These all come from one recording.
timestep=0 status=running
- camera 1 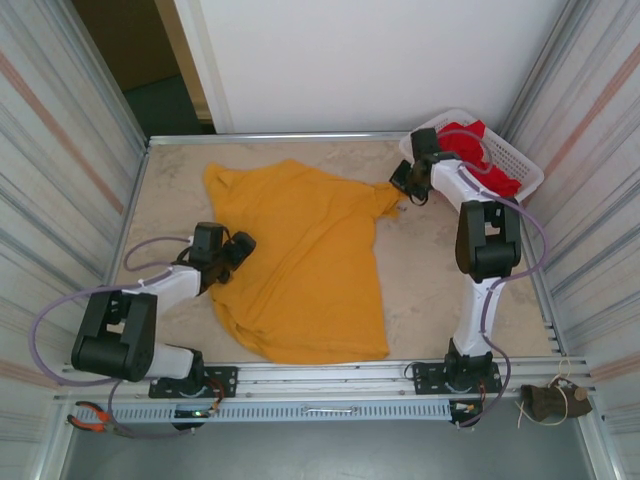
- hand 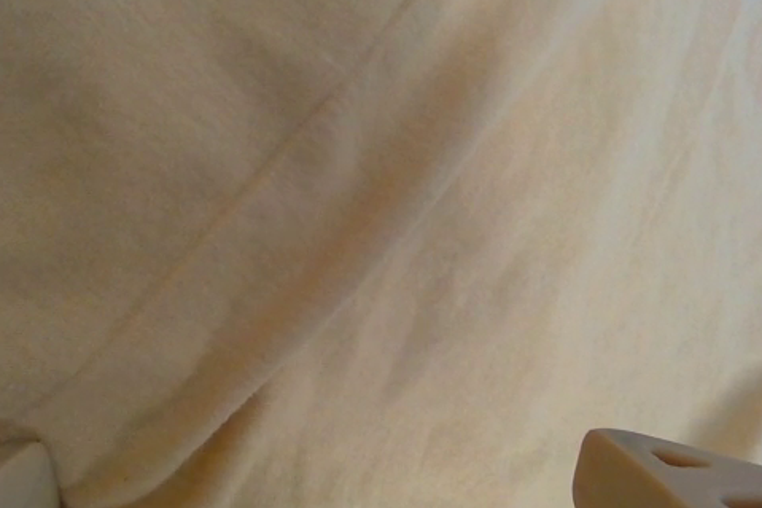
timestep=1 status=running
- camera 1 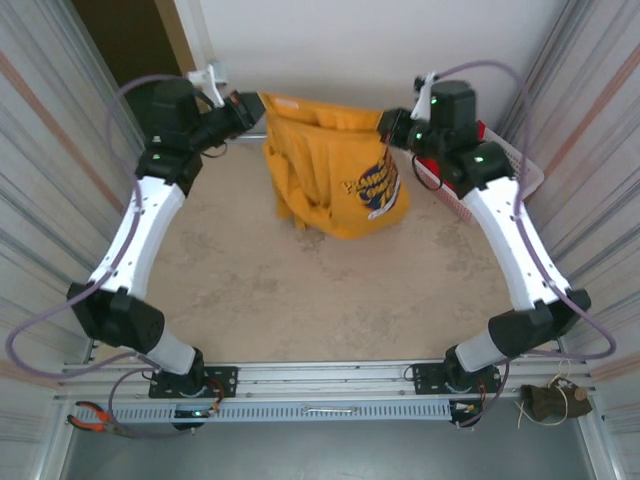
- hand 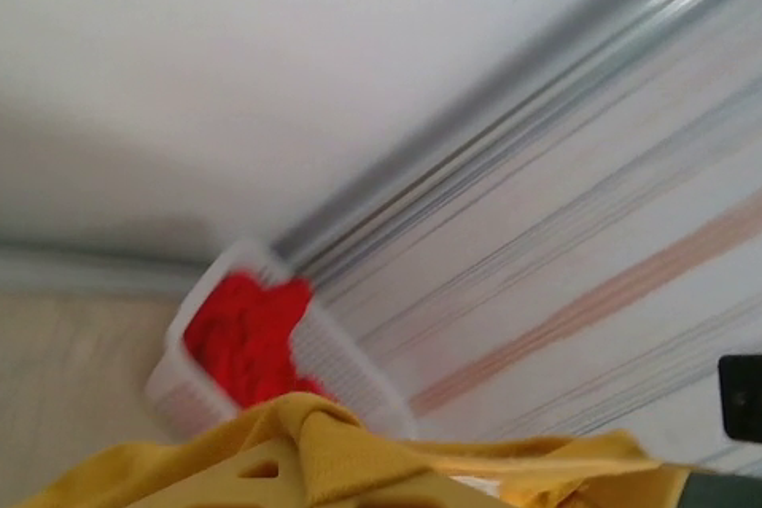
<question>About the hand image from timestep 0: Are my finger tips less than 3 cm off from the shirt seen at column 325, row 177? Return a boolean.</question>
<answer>False</answer>
